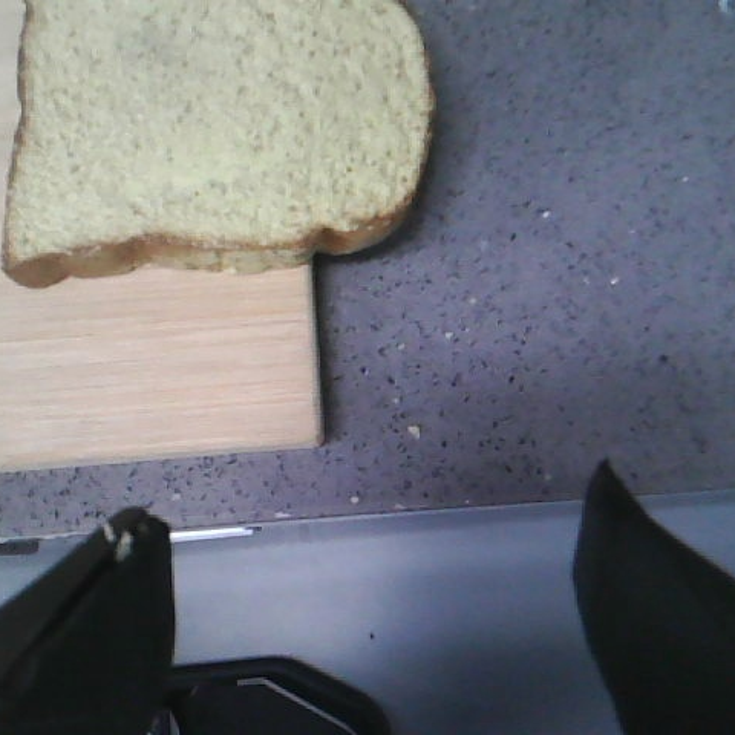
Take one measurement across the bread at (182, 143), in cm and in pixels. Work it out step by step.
True size ≈ 13.8 cm
Edge pixels: (16, 143), (427, 143)
Size in pixels = 427 - 16 = 411 px
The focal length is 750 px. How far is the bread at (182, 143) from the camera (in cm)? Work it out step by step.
Depth = focal length * true size / size in pixels = 750 * 13.8 / 411 = 25.2 cm
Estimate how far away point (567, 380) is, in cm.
26.1
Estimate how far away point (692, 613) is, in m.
0.080
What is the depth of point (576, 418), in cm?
25.7
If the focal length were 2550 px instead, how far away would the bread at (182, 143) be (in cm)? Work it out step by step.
Depth = focal length * true size / size in pixels = 2550 * 13.8 / 411 = 85.6 cm
